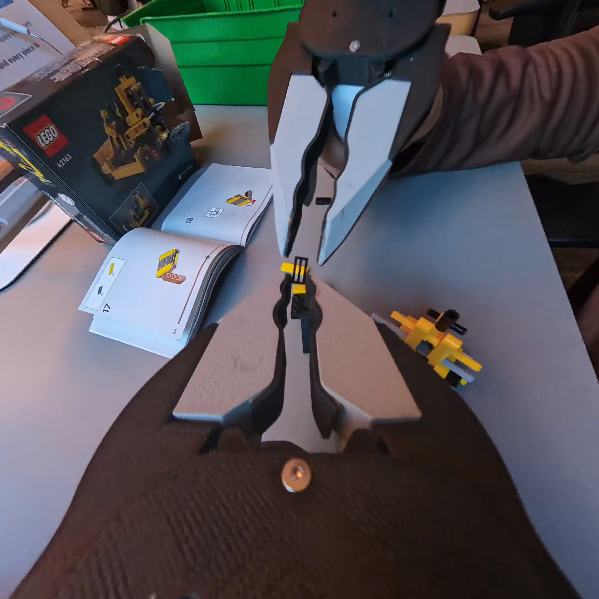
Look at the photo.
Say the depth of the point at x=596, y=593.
11.5 cm.
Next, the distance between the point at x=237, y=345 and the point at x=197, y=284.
12.7 cm.
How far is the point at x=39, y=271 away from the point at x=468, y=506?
37.8 cm.
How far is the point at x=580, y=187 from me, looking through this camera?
28.7 cm.
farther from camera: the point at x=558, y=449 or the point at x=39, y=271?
The point at x=39, y=271.
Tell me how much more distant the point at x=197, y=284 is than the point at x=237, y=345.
10.9 cm.
